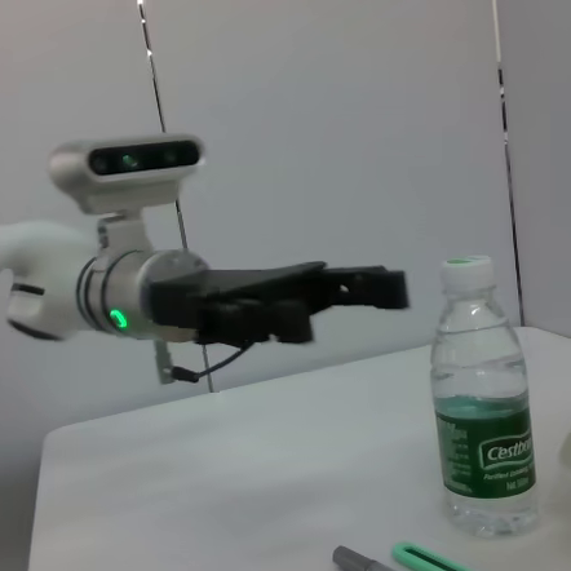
**Question:** How long is the cap seen at (465, 274) physically?
A: 19.6 centimetres B: 3.0 centimetres C: 10.5 centimetres D: 5.7 centimetres
**Answer:** B: 3.0 centimetres

**Question:** How wide is the cap seen at (465, 274) from the gripper's point of view?
**Answer:** 2.0 centimetres

**Question:** I'm curious how wide the bottle is.
A: 9.3 centimetres B: 5.7 centimetres
**Answer:** B: 5.7 centimetres

